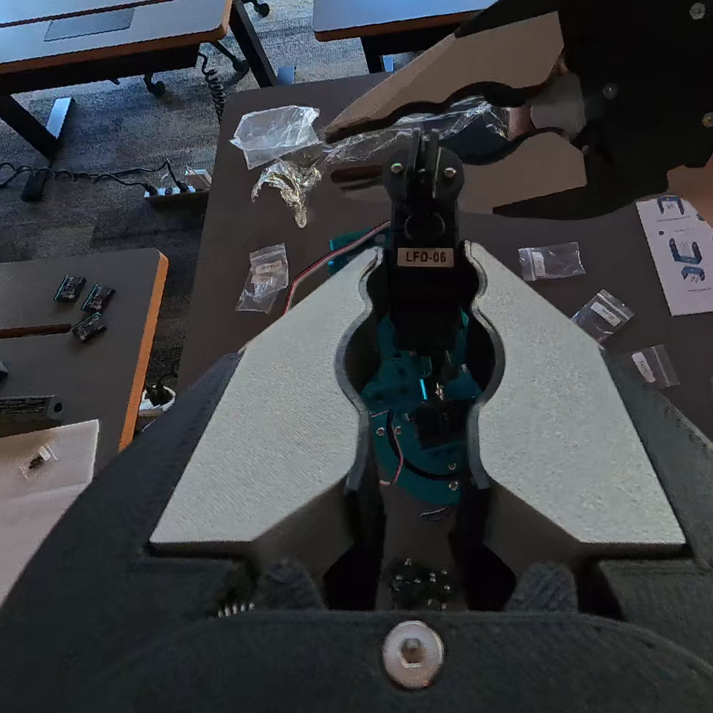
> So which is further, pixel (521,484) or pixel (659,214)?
Pixel (659,214)
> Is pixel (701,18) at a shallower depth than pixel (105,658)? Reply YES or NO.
NO
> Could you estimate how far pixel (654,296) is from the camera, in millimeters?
468 mm
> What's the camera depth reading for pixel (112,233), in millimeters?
2084 mm
